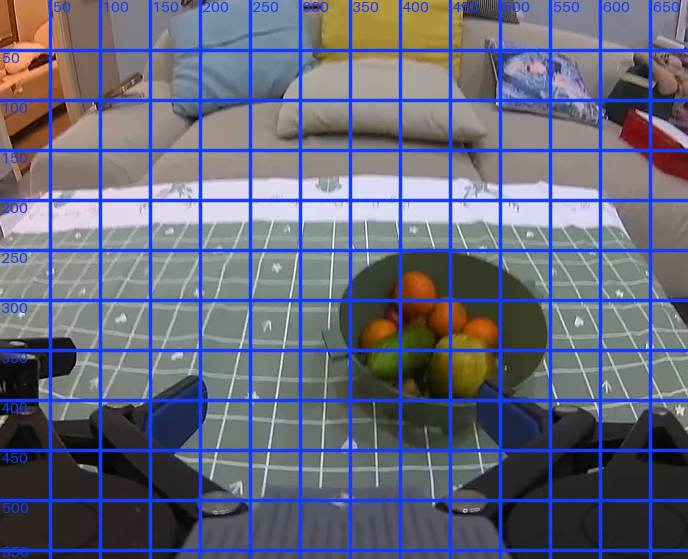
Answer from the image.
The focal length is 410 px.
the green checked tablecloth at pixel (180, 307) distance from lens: 495 millimetres
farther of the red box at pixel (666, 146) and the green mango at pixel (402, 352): The red box
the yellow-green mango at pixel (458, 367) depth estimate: 357 millimetres
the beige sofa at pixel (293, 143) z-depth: 863 millimetres
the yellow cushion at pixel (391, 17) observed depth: 1076 millimetres
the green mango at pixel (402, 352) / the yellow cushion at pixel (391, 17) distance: 1130 millimetres
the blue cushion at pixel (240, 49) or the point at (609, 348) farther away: The blue cushion at pixel (240, 49)
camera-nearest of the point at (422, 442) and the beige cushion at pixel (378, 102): The point at (422, 442)
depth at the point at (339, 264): 555 millimetres
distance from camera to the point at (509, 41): 1135 millimetres
